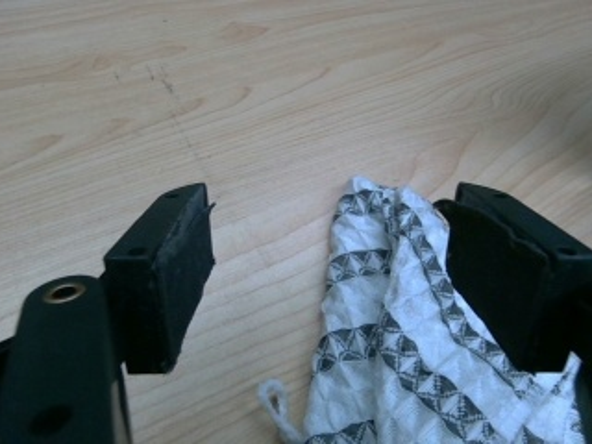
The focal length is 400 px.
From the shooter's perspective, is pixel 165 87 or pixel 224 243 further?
pixel 165 87

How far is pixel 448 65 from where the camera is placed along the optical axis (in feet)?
1.017

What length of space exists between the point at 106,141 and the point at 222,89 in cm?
8.1

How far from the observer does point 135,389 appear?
0.152 m

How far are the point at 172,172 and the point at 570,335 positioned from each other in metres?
0.189

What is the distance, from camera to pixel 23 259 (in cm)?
17.6

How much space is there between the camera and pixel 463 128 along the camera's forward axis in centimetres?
26.7

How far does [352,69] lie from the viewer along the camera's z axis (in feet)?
0.954

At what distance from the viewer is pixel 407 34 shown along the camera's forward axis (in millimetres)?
331

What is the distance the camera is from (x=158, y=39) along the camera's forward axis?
283mm

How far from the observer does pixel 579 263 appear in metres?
0.071

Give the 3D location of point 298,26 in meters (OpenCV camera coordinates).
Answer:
(0.002, -0.155, 0.316)

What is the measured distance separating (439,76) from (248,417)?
0.267 metres

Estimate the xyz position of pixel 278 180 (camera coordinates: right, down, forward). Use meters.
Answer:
(-0.010, -0.023, 0.221)

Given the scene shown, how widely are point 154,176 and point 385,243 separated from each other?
0.124 metres

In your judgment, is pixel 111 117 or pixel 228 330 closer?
pixel 228 330

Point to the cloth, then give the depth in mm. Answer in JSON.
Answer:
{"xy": [393, 306], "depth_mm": 157}

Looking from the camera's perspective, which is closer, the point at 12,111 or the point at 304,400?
the point at 304,400
